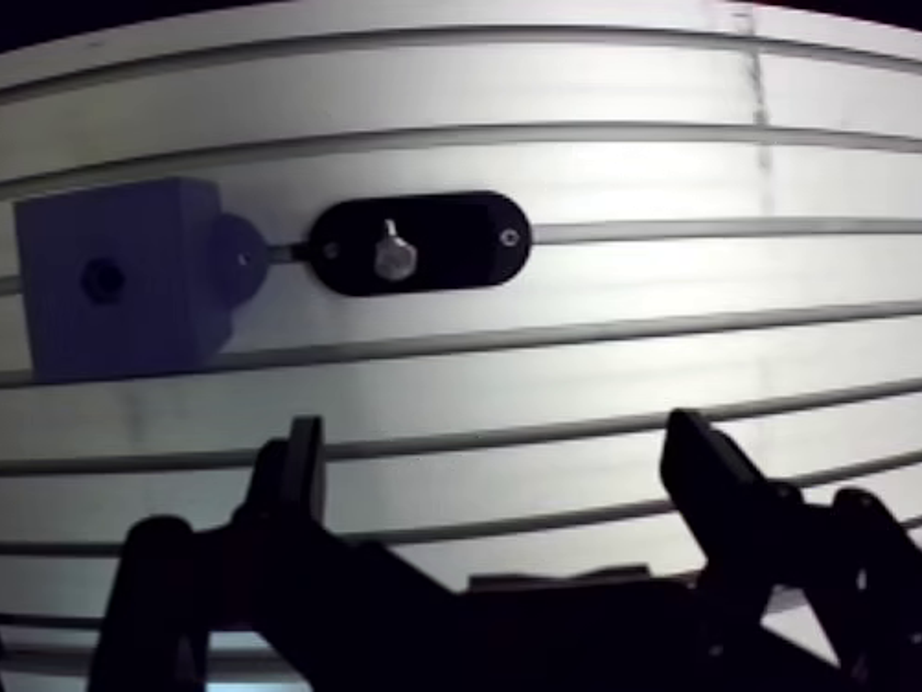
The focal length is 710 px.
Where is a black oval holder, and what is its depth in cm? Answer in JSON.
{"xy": [462, 242], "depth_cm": 32.1}
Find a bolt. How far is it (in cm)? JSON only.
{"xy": [391, 254], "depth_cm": 28.2}
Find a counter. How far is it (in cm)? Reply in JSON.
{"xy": [554, 396], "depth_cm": 34.9}
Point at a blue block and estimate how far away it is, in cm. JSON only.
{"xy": [113, 278], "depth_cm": 27.0}
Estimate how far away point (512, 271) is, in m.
0.324
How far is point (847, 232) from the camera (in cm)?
33.8
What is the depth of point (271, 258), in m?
0.341
